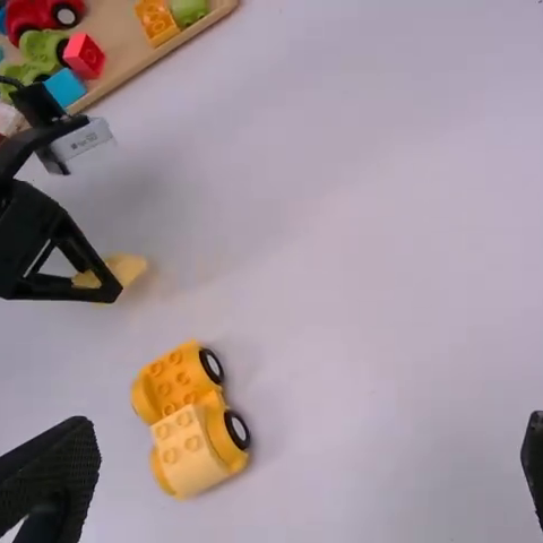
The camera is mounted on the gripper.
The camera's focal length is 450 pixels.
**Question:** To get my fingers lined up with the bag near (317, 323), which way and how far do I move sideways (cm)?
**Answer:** The camera can't see the bag from here.

